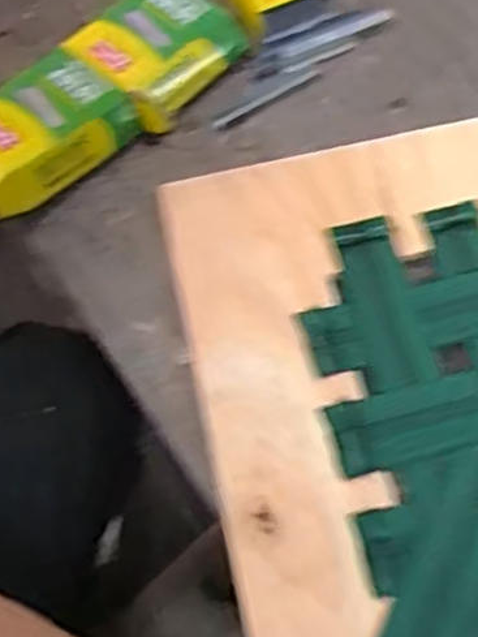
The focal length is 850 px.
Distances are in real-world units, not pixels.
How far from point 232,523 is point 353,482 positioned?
76 mm

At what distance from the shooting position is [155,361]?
22.85 inches

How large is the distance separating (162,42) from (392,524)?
0.39 metres

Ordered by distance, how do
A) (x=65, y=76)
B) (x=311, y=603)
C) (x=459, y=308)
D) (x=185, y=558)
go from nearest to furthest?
(x=311, y=603) → (x=459, y=308) → (x=65, y=76) → (x=185, y=558)

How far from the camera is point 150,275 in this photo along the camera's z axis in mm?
606

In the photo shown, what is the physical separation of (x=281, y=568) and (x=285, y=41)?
39.9 cm

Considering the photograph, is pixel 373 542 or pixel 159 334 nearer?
pixel 373 542

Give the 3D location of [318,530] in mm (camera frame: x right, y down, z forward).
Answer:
(48, 123, 524)

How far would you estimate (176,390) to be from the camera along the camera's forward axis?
565 mm

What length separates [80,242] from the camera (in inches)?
24.26

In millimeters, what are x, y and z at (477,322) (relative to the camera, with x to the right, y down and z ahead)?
(161, 3, 572)

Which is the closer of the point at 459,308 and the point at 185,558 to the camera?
the point at 459,308

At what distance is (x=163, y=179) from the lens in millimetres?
635

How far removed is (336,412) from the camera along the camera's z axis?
548 millimetres

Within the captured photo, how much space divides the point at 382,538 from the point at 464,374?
4.58 inches

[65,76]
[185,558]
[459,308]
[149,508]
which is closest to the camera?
[459,308]

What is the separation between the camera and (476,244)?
1.955ft

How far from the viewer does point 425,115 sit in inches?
25.40

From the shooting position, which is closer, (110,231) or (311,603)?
(311,603)

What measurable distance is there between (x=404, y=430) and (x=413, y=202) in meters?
0.17

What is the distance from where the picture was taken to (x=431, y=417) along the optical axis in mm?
545

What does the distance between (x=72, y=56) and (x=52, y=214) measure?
0.13 m

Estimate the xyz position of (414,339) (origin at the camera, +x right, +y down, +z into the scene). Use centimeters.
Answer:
(11.7, 1.4, 56.8)
